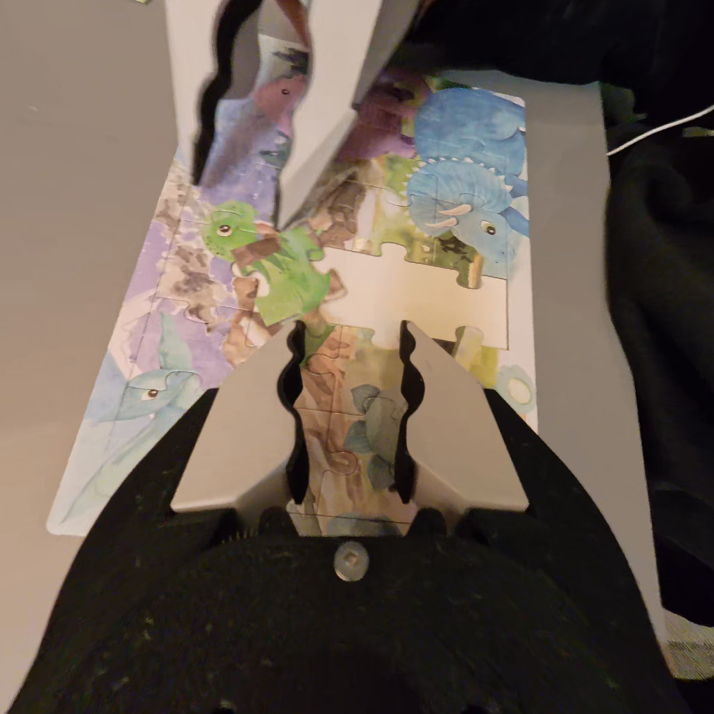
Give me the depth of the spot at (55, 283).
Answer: About 14.5 cm.
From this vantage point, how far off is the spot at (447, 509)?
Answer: About 6.6 cm.
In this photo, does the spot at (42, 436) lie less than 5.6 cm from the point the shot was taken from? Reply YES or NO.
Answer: NO.
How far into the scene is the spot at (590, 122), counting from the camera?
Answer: About 22.4 cm.
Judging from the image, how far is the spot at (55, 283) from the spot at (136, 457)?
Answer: About 9.5 cm.
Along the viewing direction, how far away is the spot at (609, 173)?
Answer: About 21.4 cm.
